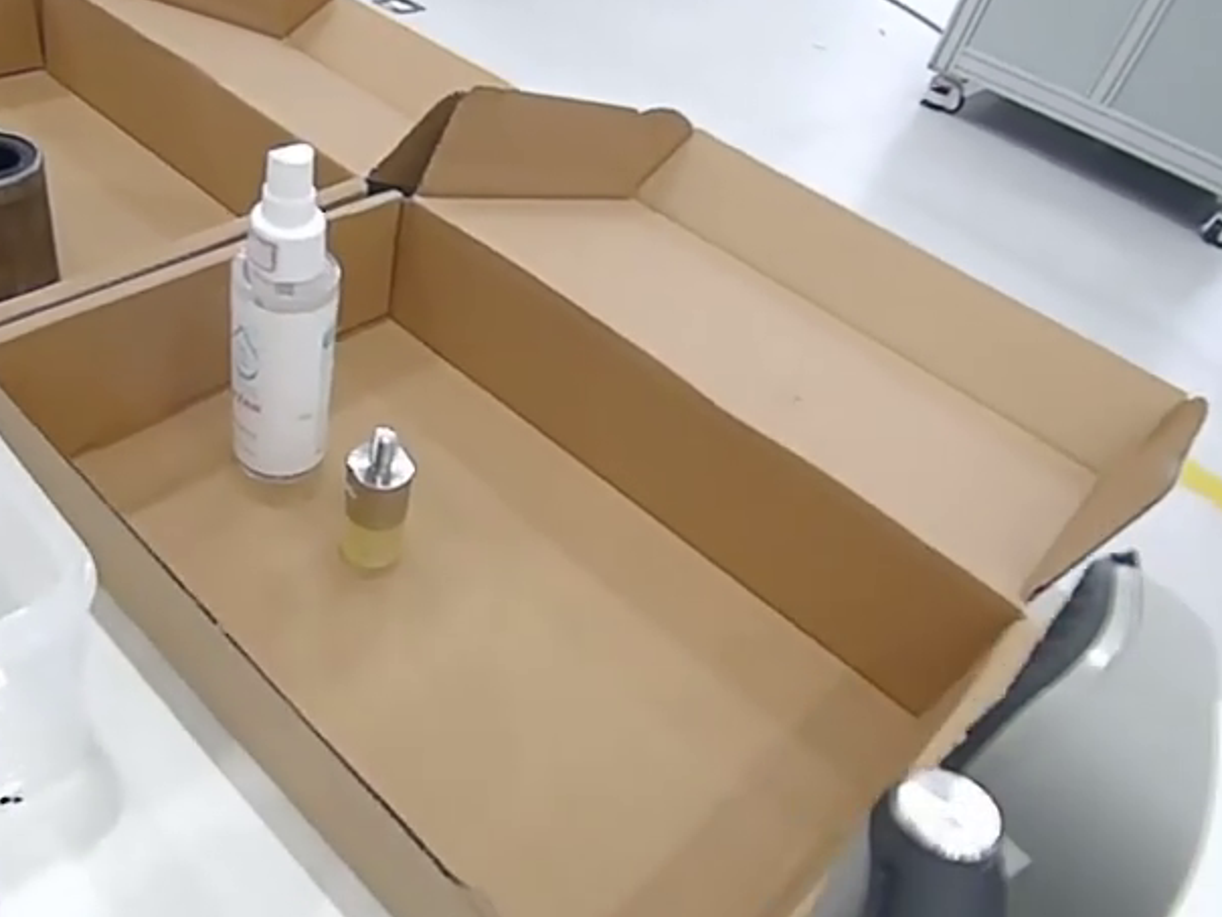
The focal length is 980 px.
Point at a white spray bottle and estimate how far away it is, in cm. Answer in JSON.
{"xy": [280, 328], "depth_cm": 35.3}
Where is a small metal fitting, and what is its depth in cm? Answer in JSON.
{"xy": [377, 501], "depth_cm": 35.9}
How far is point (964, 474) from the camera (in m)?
0.421
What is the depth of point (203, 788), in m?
0.313
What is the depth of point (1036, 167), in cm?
247.7
